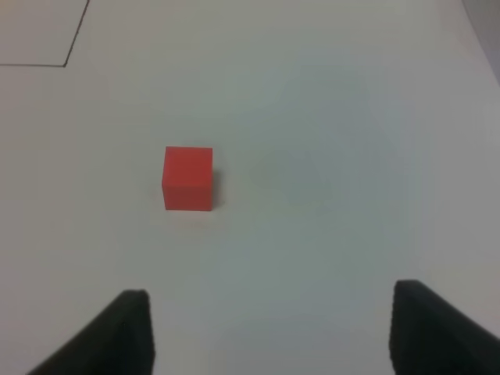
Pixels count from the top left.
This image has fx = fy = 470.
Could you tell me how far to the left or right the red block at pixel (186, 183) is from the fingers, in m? Probably 0.047 meters left.
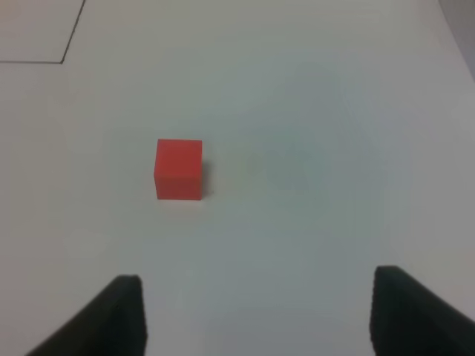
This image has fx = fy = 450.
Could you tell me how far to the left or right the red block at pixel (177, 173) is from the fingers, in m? Probably 0.047 meters left.
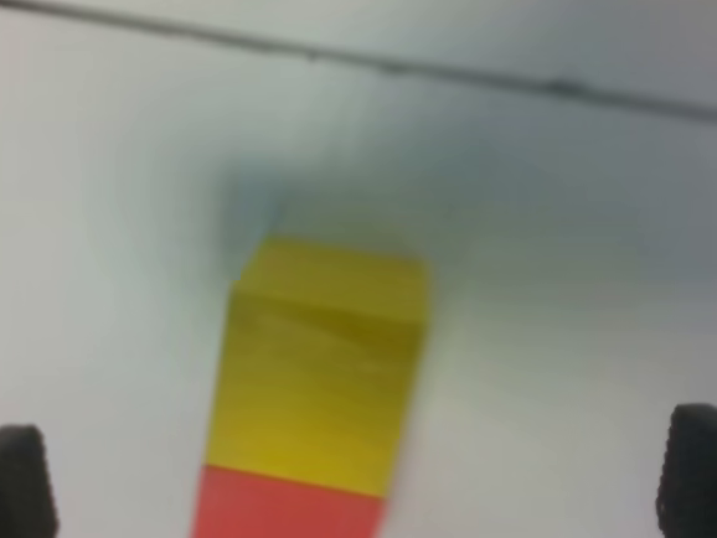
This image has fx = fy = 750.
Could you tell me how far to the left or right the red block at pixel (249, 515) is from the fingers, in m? Probably 0.017 meters left.
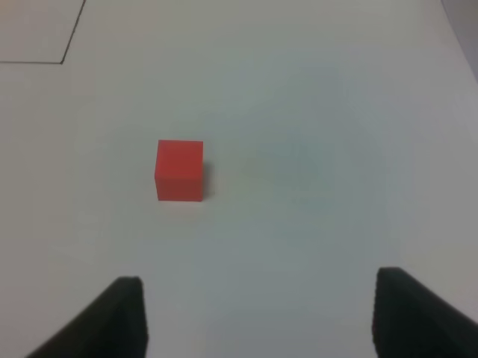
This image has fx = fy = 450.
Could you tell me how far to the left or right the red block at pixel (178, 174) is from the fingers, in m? Probably 0.047 meters left.
